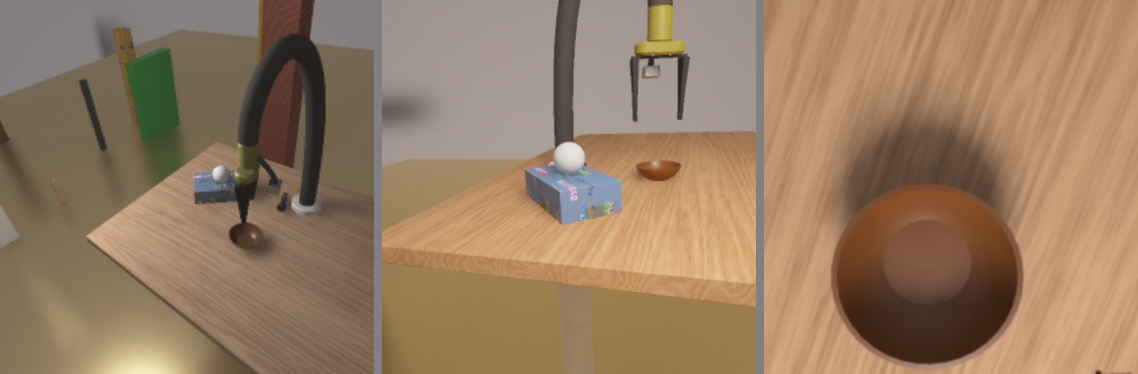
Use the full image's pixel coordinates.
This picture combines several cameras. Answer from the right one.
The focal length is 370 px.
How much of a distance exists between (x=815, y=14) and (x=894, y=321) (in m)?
0.18

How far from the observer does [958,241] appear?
0.21 meters

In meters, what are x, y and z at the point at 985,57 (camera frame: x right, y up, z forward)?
(0.019, 0.072, 0.206)

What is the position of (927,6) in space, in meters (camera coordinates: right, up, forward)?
(-0.013, 0.098, 0.201)

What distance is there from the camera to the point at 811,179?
20.8 centimetres

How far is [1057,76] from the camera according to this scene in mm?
210

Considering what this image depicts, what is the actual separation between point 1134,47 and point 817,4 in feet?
0.57

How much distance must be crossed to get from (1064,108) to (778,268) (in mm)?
190

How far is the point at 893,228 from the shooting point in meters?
0.21

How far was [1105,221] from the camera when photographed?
221 mm

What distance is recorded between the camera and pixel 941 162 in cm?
21.1

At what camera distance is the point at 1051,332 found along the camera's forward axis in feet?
0.75

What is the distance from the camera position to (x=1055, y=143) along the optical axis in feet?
0.70

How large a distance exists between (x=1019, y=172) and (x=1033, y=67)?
0.195 feet
